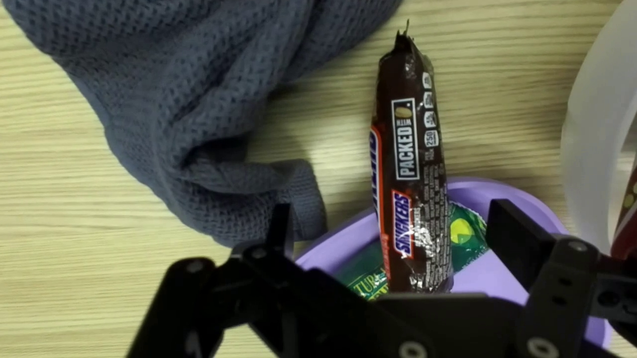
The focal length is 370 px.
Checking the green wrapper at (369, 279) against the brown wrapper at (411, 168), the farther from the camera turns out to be the green wrapper.
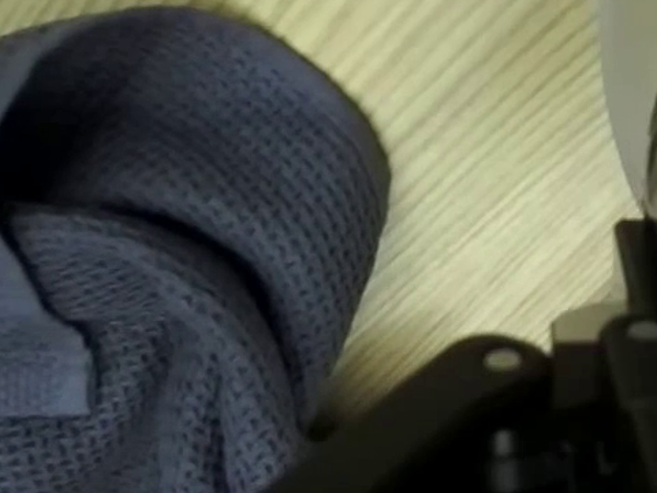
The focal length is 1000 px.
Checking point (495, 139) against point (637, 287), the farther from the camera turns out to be point (495, 139).
